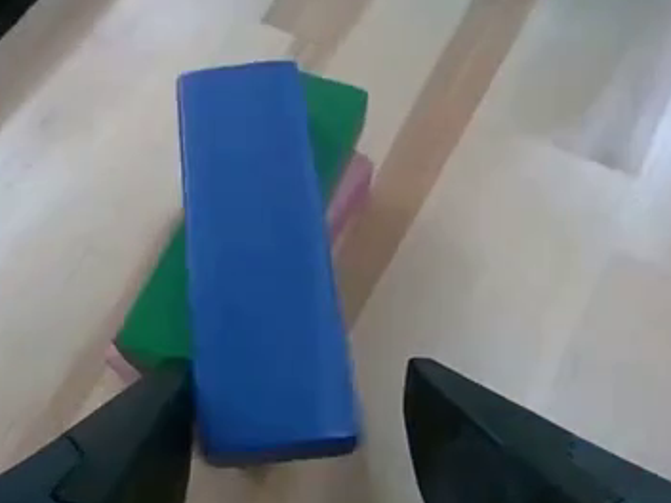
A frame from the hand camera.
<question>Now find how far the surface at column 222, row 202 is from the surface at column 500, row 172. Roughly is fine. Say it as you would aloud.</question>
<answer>eight centimetres</answer>
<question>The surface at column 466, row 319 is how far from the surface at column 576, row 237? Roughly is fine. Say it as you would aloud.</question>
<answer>three centimetres</answer>
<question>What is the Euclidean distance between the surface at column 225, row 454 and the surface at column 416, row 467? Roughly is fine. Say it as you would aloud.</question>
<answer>three centimetres</answer>
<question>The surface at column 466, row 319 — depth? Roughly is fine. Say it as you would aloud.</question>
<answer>fourteen centimetres</answer>
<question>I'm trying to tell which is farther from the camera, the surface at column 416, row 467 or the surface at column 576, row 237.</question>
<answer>the surface at column 576, row 237</answer>
